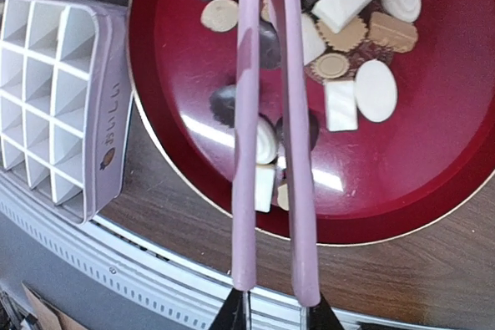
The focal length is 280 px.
right or left: where does the divided tray at (65, 89) have to go to get to the red plate at (390, 176)? right
Relative to the photo, should the divided tray at (65, 89) be pushed down or up so it arrives at the red plate at (390, 176)? down
